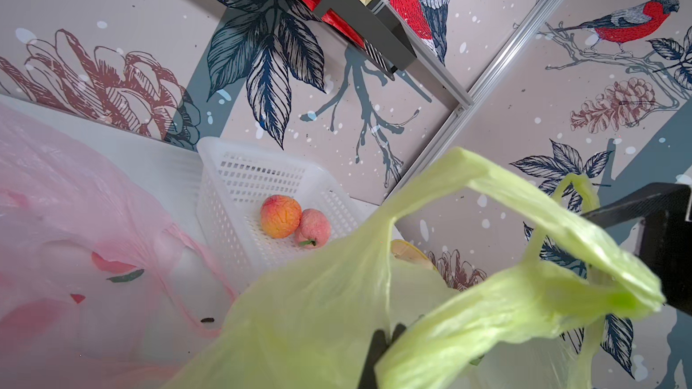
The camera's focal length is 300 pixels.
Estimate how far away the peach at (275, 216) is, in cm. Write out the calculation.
Physical span: about 6.2 cm
Opposite edges: (261, 216), (301, 216)
Apparent span = 301 - 261 = 40 px
Depth = focal length * physical span / apparent span = 300 * 6.2 / 40 = 46.5 cm
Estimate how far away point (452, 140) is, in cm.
96.0
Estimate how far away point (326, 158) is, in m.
0.816
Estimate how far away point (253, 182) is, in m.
0.507
